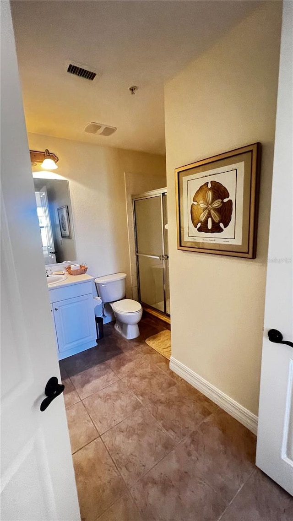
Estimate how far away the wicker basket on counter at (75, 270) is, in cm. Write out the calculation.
Opposite edges: (65, 269), (87, 269)
True size ≈ 25.2 cm
Apparent size = 87 − 65 = 22 px
Focal length ≈ 210 px
Distance from the camera = focal length × true size ÷ apparent size = 210 × 25.2 ÷ 22 = 240.5 cm
